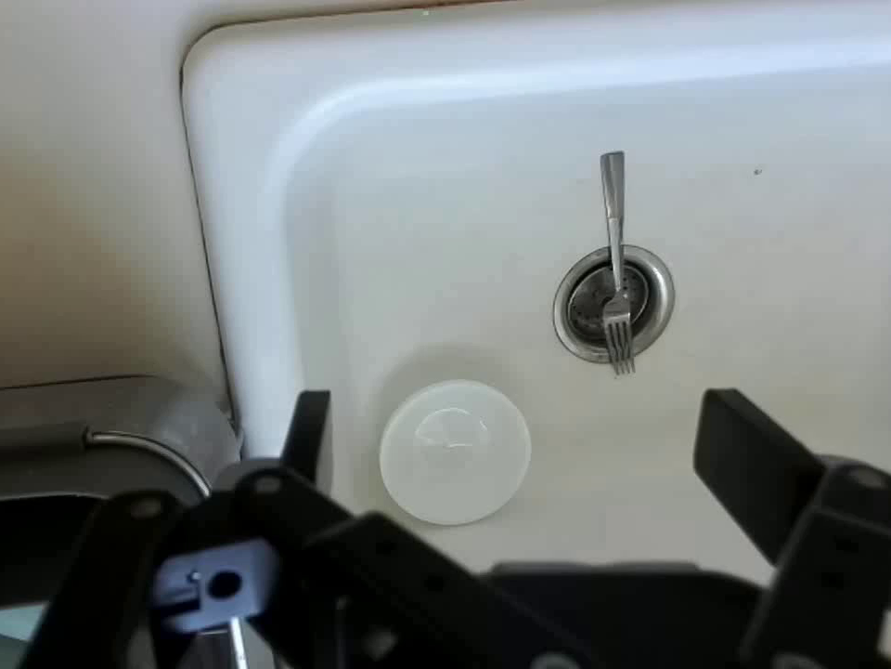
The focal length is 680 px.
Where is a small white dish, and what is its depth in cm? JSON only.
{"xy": [456, 452], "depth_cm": 62.5}
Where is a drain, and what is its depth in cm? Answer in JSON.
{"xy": [662, 315], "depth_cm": 63.8}
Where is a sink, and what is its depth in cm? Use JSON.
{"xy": [244, 232], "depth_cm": 36.4}
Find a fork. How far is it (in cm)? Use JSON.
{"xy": [614, 255], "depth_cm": 61.3}
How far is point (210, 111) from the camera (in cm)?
35.1
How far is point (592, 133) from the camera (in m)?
0.57
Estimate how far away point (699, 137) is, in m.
0.58
